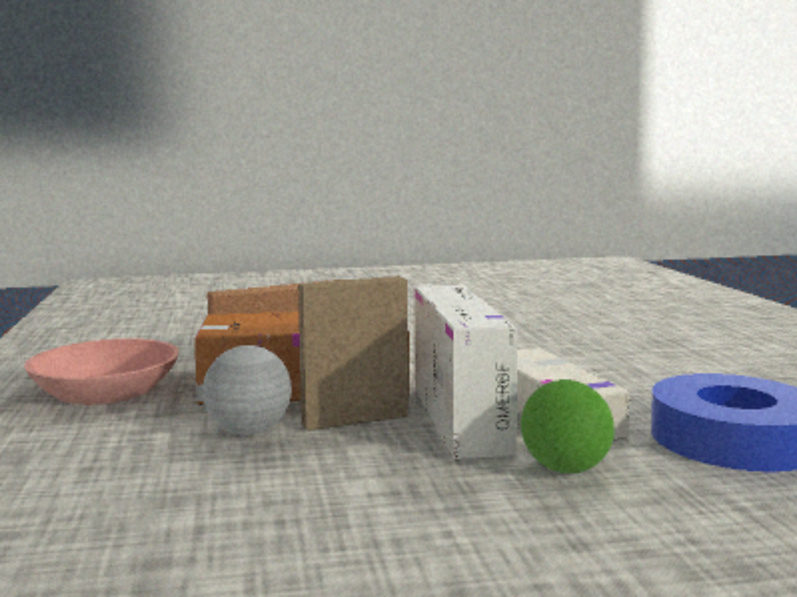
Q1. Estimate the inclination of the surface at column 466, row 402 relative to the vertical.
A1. 0°

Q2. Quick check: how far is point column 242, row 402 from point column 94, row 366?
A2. 5.9 in

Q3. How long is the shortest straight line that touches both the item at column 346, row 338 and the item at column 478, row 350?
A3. 0.4 in

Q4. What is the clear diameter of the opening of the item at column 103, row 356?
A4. 2.9 in

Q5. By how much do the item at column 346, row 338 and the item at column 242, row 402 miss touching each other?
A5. 0.2 in

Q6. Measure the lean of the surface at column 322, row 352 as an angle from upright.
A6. 0°

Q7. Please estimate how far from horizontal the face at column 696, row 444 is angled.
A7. 90°

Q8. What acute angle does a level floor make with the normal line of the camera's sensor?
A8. 12°

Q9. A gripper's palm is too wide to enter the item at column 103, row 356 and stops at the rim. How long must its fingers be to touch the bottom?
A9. 0.6 in

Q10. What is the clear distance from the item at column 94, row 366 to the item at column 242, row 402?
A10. 1.9 in

